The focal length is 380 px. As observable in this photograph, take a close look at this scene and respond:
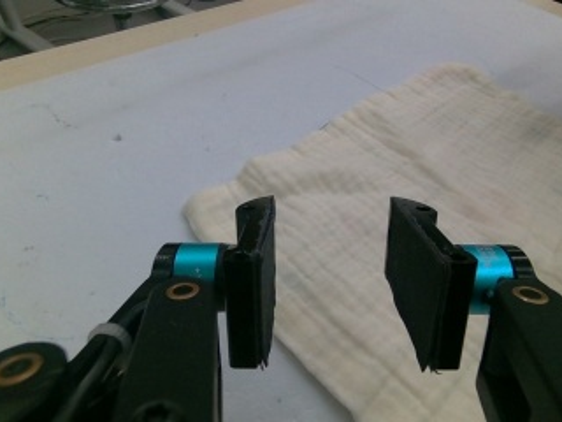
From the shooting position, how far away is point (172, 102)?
281mm

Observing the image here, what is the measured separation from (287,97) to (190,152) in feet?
0.305

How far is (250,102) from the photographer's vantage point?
28.7cm

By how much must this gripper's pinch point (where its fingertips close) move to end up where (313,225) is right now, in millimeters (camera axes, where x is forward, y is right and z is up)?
(102, 5, -1)

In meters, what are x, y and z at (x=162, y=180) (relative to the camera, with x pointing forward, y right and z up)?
(0.231, -0.071, 0.018)

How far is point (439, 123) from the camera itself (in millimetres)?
288

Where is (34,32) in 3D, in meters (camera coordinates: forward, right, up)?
(1.451, -0.922, 0.668)

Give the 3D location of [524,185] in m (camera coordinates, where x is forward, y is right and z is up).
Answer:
(0.250, 0.164, 0.017)

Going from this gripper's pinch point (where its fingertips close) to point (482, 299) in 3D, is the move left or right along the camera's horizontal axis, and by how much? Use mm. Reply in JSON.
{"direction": "right", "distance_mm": 27}

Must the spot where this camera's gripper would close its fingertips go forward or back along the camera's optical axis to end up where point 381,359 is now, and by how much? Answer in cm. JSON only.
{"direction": "forward", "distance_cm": 5.6}

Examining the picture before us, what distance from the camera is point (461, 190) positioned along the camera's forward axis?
0.242 m

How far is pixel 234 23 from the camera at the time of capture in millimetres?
369

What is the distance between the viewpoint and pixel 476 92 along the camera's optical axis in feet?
1.062

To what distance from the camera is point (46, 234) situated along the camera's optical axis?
0.657 ft

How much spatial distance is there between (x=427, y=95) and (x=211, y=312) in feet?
0.998

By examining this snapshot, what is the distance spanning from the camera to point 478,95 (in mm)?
319

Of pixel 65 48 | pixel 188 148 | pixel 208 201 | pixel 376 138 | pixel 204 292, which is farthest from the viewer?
pixel 65 48

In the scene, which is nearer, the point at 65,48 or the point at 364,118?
the point at 364,118

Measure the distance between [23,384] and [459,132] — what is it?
29.8cm

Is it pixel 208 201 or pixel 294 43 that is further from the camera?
pixel 294 43

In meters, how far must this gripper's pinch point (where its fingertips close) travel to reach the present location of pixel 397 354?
0.091

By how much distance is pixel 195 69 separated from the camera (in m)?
0.312

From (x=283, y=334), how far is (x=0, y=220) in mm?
159

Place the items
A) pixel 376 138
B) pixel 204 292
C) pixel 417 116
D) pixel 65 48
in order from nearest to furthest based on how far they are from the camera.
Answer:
pixel 204 292
pixel 376 138
pixel 417 116
pixel 65 48

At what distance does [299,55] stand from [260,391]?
281 mm

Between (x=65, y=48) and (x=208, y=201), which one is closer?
(x=208, y=201)

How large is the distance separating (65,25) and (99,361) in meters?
1.778
